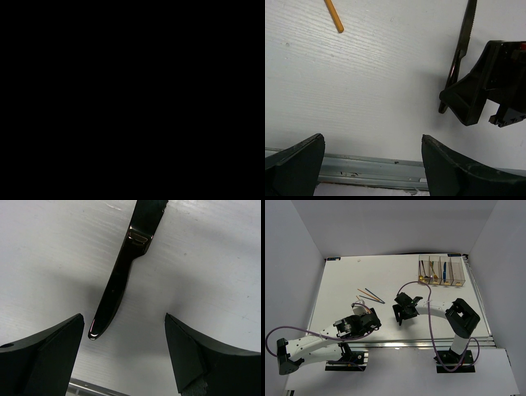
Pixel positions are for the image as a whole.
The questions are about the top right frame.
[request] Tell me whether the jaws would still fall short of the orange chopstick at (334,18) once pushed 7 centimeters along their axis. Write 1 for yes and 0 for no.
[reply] 1
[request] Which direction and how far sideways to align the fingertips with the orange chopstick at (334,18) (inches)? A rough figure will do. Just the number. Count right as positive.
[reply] -2
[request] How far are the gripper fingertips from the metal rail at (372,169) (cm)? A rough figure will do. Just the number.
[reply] 16
